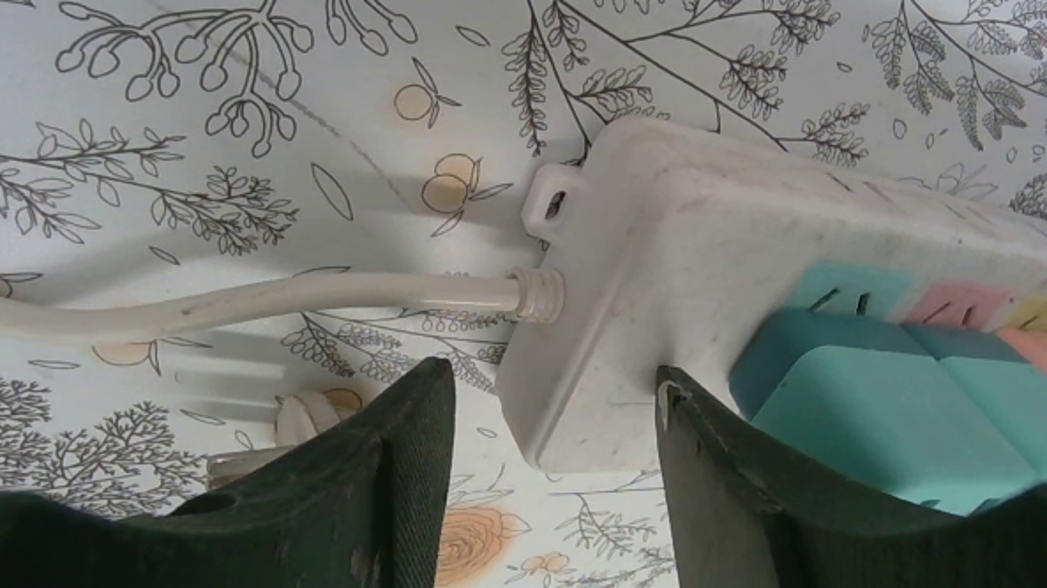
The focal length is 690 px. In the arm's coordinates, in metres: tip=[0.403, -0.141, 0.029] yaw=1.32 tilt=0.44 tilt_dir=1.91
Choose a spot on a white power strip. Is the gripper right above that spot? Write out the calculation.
White power strip: pixel (687, 233)
Where the gripper would land: (551, 376)
Offset right in the image ≈ 0.023 m
Offset up in the image ≈ 0.037 m
Image right, in the arm's axes = (cos(yaw), sin(yaw)) = (cos(1.32), sin(1.32)) = (0.248, 0.969)
Image up, in the arm's axes = (-sin(yaw), cos(yaw)) = (-0.969, 0.248)
Move = offset right × image right + offset up × image up = 0.023 × (0.248, 0.969) + 0.037 × (-0.969, 0.248) = (-0.030, 0.031) m
Target = tip + move = (0.403, -0.141) + (-0.030, 0.031) = (0.373, -0.110) m
Distance to move = √((-0.030)² + 0.031²) = 0.043 m
Lined up (within 0.02 m)? 0.043 ≥ 0.02, so no
